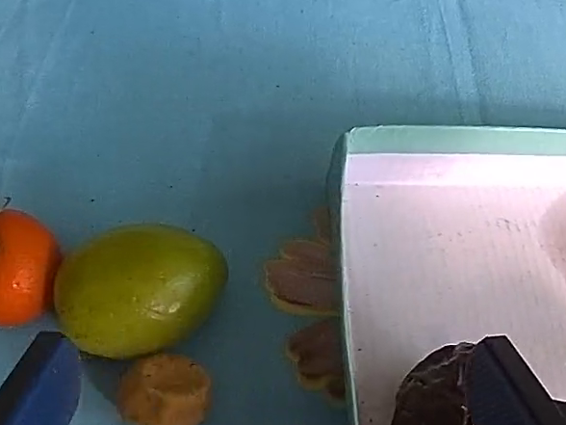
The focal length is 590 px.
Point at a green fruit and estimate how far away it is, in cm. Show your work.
Pixel: (137, 288)
Endpoints: (111, 230), (169, 346)
Apparent size = √((169 - 111)² + (346 - 230)²) = 130 px
True size ≈ 3.6 cm
Depth = focal length × true size / apparent size = 590 × 3.6 / 130 = 16.3 cm
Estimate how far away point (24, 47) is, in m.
0.226
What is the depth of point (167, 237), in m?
0.166
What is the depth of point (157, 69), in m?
0.229
